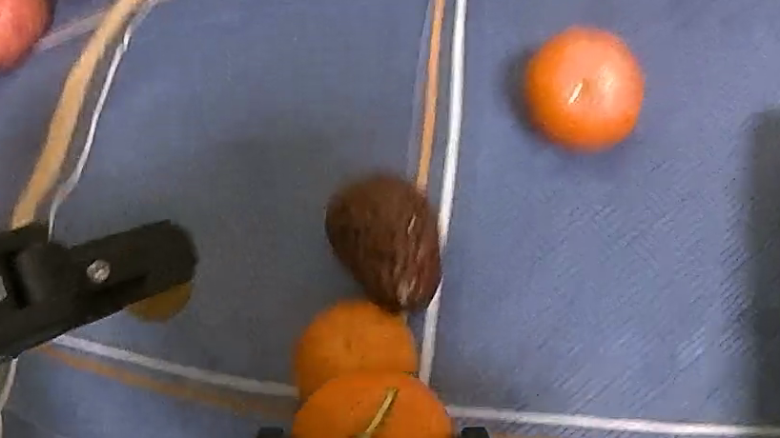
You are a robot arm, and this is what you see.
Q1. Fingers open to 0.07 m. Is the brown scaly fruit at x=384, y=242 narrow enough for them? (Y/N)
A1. Y

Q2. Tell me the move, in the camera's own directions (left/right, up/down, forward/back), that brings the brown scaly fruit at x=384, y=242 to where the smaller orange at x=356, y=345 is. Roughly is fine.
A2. 0.01 m left, 0.03 m down and 0.01 m back

